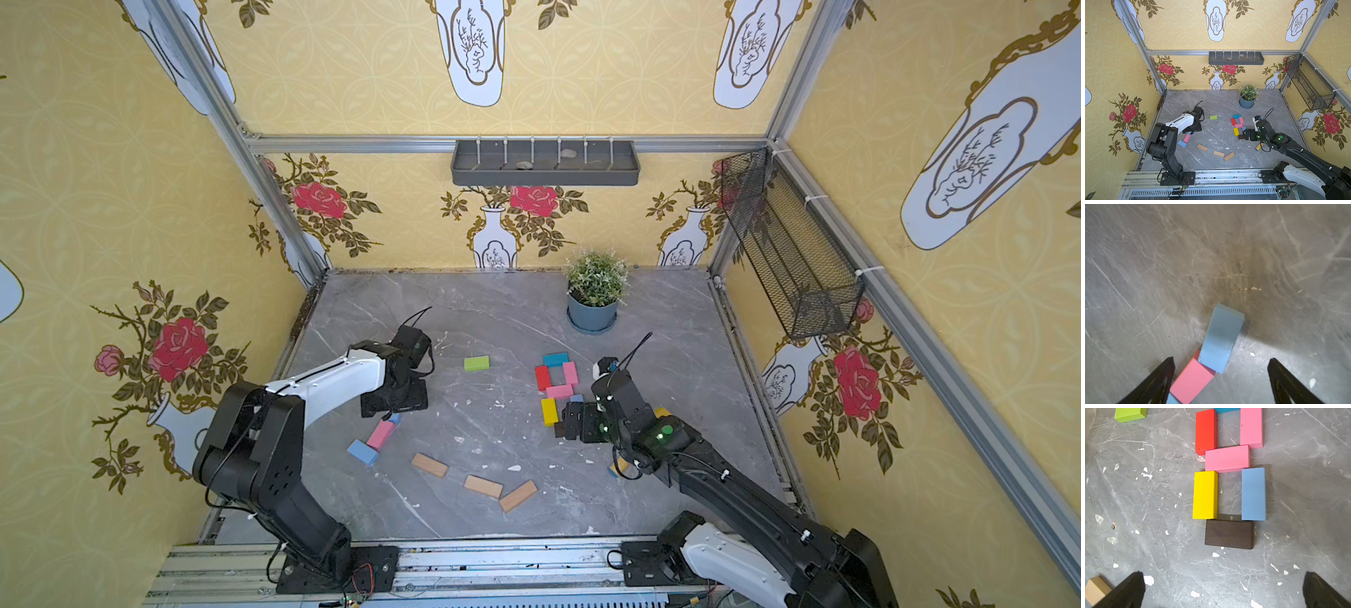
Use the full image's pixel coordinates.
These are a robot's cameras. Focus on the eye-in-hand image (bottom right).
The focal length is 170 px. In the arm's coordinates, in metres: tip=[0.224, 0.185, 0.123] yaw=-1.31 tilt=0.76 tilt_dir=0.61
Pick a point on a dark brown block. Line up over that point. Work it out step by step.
Dark brown block: at (1229, 534)
Spot straight below the gripper: (1250, 555)
Gap right in the image ~ -0.022 m
Gap up in the image ~ 0.023 m
Image right, in the arm's axes = (cos(yaw), sin(yaw)) = (cos(-1.31), sin(-1.31)) = (0.258, -0.966)
Image up, in the arm's axes = (-sin(yaw), cos(yaw)) = (0.966, 0.258)
Move = gap right * image right + gap up * image up = -0.022 * (0.258, -0.966) + 0.023 * (0.966, 0.258) = (0.017, 0.027) m
Target = tip + move = (0.224, 0.185) + (0.017, 0.027) = (0.241, 0.212) m
Length of the move = sqrt(0.017**2 + 0.027**2) = 0.032 m
Lined up to begin with (within 0.02 m)? 0.032 >= 0.02, so no
